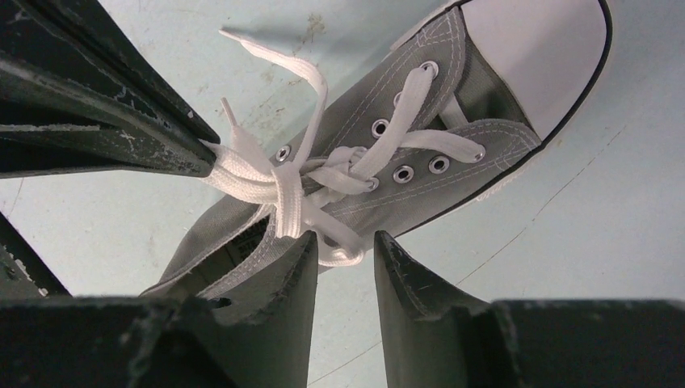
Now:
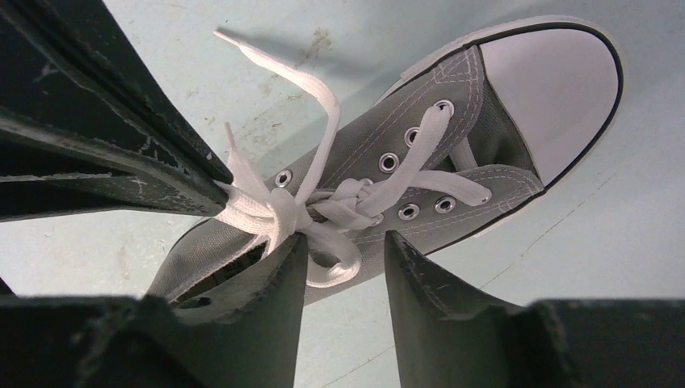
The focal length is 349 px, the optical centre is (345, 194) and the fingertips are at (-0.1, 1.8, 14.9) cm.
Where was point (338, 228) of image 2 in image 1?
[335, 194]
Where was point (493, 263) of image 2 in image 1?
[504, 228]
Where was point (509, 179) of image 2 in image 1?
[501, 132]
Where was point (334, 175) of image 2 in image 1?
[330, 146]
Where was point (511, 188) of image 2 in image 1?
[505, 143]
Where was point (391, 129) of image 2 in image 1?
[380, 96]
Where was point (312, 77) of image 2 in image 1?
[302, 60]
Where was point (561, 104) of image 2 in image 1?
[547, 52]
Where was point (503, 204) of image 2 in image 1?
[500, 161]
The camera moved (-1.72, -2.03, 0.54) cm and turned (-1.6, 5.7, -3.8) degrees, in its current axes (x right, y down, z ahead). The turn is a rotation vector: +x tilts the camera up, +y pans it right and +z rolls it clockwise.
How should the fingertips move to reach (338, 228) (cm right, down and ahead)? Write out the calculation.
In image 1: (335, 194)
Lens distortion: small
Corrected for the turn = (335, 194) rotated by (1.6, -5.7, 3.8) degrees = (300, 182)
Disparity in y = 182 − 228 = -46 px
Pixels from centre = 182 − 194 = -12 px
Depth = (focal length × move down − pixels from centre × move ahead) / disparity = (349 × (-2.03) − (-12) × 0.54) / (-46) = (-708.47 − (-6.48)) / (-46) = -701.99 / (-46) = 15.3 cm
Right of the camera = (x − centre x) × depth / focal length = (338 − 345) × 15.3 / 349 = -0.3 cm
Down from the camera = (y − centre y) × depth / focal length = (228 − 194) × 15.3 / 349 = 1.5 cm
From the fingertips = (right, down, depth) − fingertips = (-0.3, 1.5, 15.3) − (-0.1, 1.8, 14.9) = (-0.2, -0.3, 0.4) cm
Would closing now pinch that exact spot? yes
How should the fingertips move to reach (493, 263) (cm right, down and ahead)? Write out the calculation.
In image 1: (504, 228)
Lens distortion: small
Corrected for the turn = (504, 228) rotated by (1.6, -5.7, 3.8) degrees = (461, 226)
Disparity in y = 226 − 263 = -37 px
Pixels from centre = 226 − 194 = 32 px
Depth = (focal length × move down − pixels from centre × move ahead) / disparity = (349 × (-2.03) − 32 × 0.54) / (-37) = (-708.47 − 17.28) / (-37) = -725.75 / (-37) = 19.6 cm
Right of the camera = (x − centre x) × depth / focal length = (493 − 345) × 19.6 / 349 = 8.3 cm
Down from the camera = (y − centre y) × depth / focal length = (263 − 194) × 19.6 / 349 = 3.9 cm
From the fingertips = (right, down, depth) − fingertips = (8.3, 3.9, 19.6) − (-0.1, 1.8, 14.9) = (8.4, 2.1, 4.7) cm
Would closing now pinch that exact spot? no
